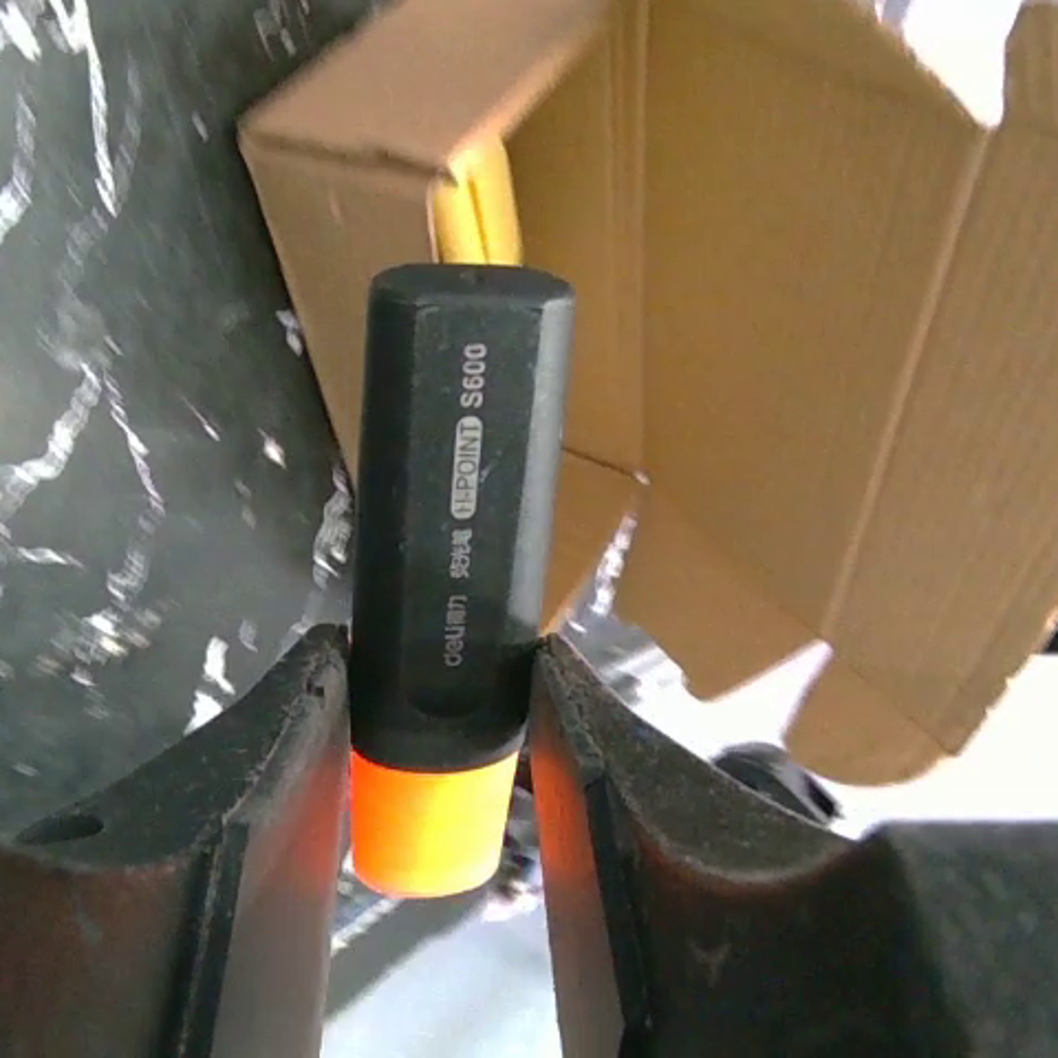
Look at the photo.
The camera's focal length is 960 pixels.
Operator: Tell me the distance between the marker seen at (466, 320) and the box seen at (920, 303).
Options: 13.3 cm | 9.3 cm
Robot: 13.3 cm
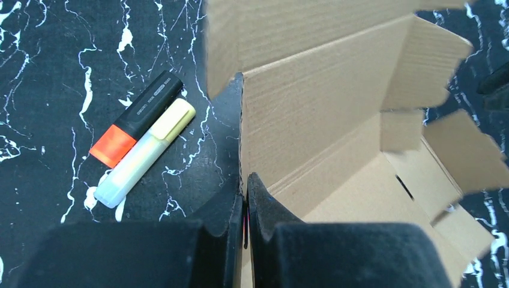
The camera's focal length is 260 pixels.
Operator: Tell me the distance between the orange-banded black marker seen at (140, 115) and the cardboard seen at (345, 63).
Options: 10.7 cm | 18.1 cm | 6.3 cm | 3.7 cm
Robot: 18.1 cm
